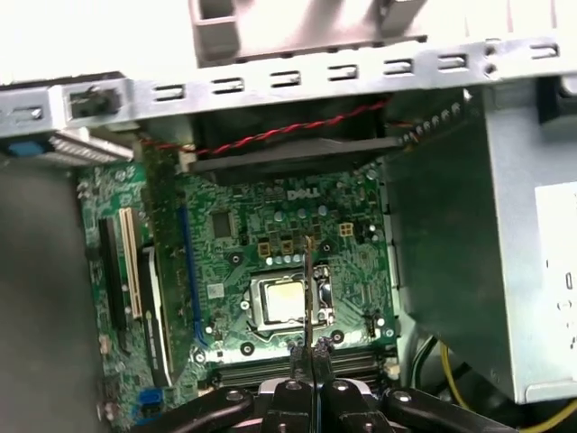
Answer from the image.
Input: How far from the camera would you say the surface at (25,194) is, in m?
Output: The camera is 0.232 m from the surface at (25,194).
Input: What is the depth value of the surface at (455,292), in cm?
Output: Around 20.2 cm.
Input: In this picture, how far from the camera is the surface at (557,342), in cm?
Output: It's about 15.6 cm away.
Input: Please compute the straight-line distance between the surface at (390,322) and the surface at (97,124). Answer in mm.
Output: Roughly 259 mm.
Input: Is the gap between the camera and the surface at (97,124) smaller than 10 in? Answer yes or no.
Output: yes
